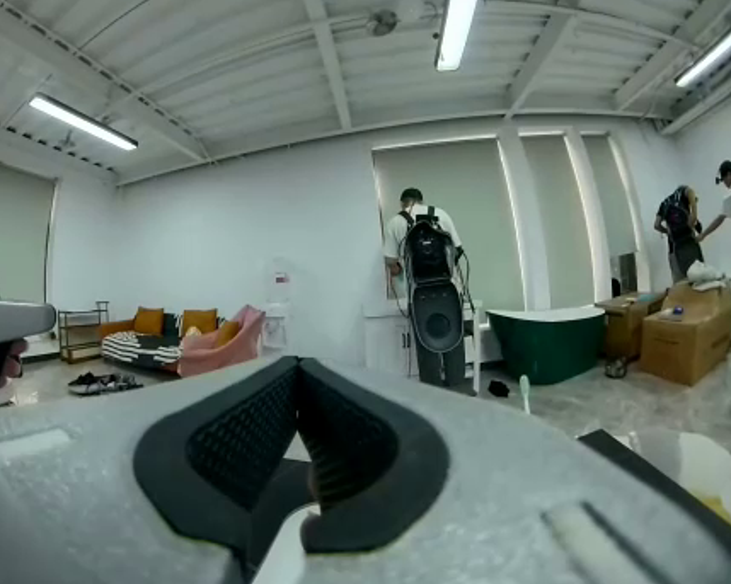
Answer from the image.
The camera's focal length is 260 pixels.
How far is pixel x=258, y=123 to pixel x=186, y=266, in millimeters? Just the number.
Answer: 2043
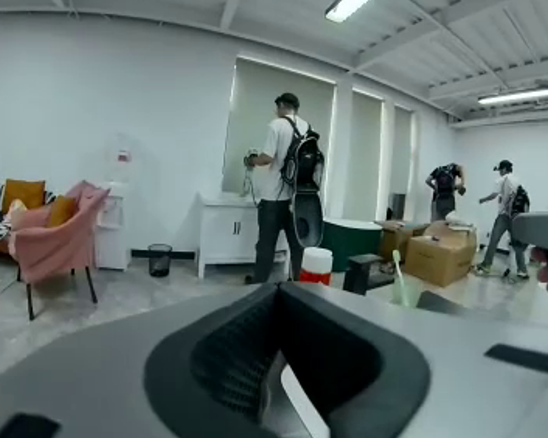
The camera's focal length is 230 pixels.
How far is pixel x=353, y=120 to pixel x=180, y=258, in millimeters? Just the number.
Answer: 3108
